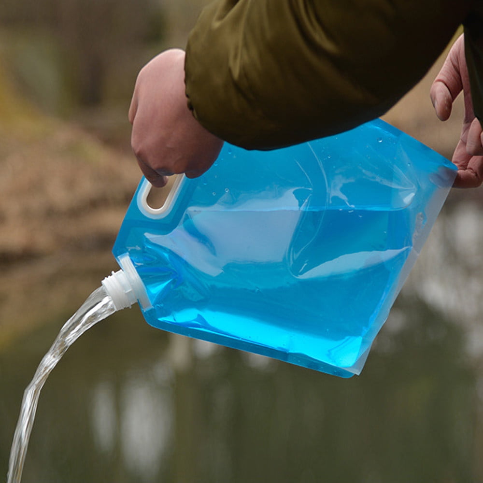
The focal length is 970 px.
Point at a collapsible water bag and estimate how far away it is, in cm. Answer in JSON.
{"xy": [289, 245], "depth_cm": 87.2}
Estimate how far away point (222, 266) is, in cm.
87.4
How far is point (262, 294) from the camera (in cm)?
87.0
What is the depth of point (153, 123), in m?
0.736
